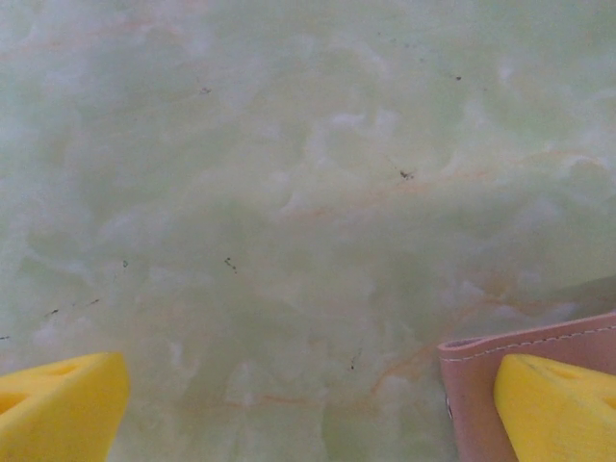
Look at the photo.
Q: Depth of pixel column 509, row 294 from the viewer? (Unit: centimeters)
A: 10.1 centimeters
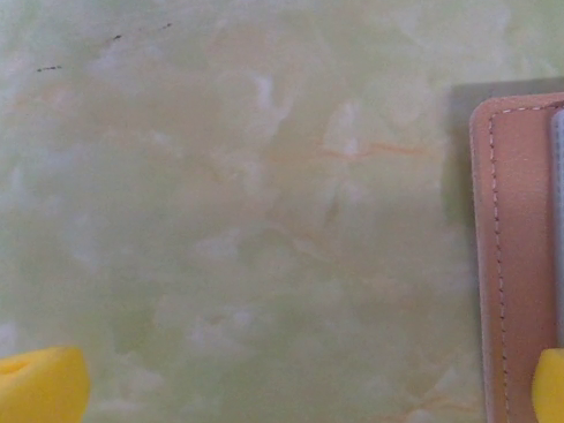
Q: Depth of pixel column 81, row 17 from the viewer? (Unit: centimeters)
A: 10.4 centimeters
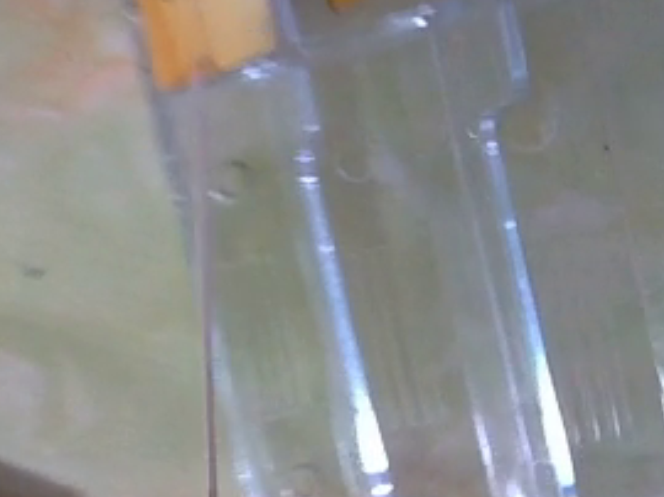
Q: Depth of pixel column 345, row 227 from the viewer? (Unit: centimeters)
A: 18.9 centimeters
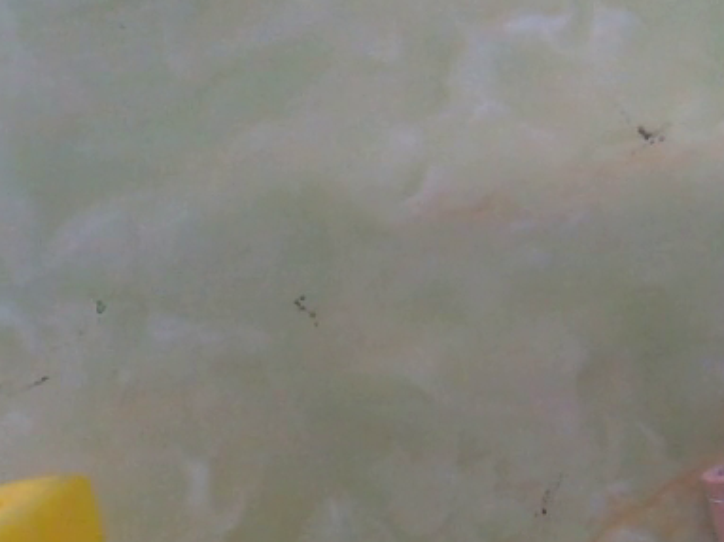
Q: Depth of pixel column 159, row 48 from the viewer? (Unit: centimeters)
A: 10.9 centimeters
